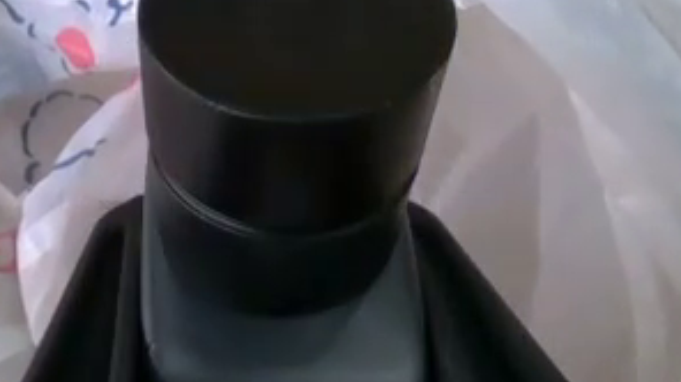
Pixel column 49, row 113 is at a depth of 20 centimetres.
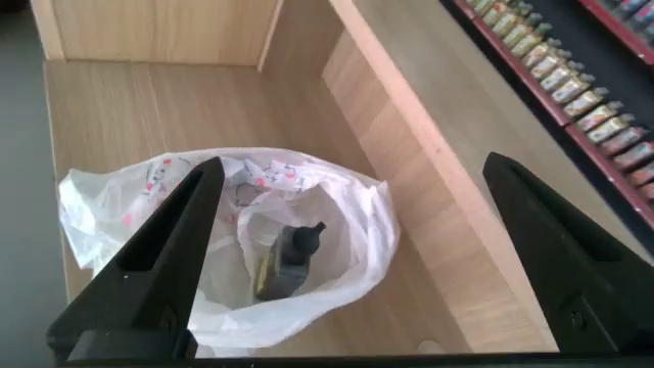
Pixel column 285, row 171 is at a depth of 43 centimetres.
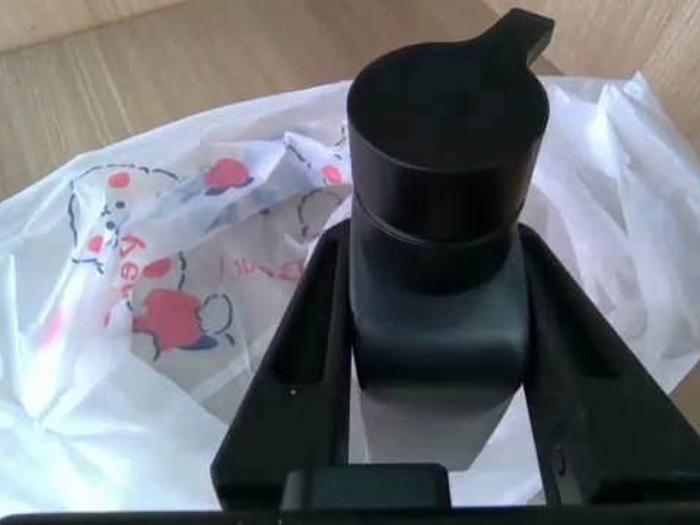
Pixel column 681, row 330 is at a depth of 16 centimetres.
